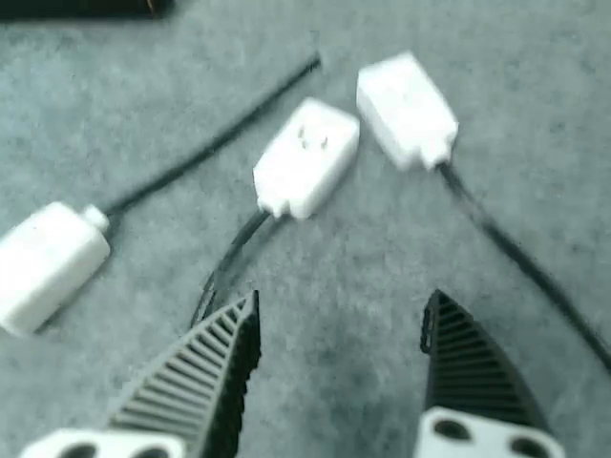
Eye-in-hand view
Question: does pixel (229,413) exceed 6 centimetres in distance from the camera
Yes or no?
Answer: yes

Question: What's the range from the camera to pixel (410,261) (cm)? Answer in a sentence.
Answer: The camera is 18 centimetres from pixel (410,261).

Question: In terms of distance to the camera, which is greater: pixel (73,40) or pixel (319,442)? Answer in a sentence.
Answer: My answer is pixel (73,40).

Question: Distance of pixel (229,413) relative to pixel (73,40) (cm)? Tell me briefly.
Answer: Just about 25 centimetres.

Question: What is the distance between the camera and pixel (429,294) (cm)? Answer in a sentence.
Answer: That's 18 centimetres.

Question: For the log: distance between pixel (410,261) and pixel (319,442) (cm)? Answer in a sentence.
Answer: It comes to 8 centimetres.

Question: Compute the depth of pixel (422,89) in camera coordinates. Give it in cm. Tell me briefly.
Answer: Approximately 20 centimetres.

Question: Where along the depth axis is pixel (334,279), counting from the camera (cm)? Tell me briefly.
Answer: Depth: 18 centimetres.

